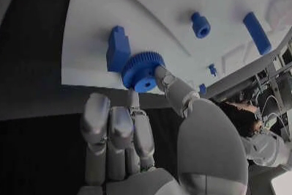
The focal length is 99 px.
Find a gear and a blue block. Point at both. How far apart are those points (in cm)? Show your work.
Gear: at (141, 71), depth ~ 11.5 cm
Blue block: at (117, 47), depth ~ 5.9 cm
Difference across the image ~ 0.9 cm
Depth difference = 11.5 - 5.9 = 5.6 cm
Distance = sqrt(difference across the image**2 + depth difference**2) = sqrt(0.9**2 + 5.6**2) = 5.7 cm
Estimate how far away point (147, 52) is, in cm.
10.8
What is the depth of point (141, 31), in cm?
8.0
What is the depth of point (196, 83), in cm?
25.8
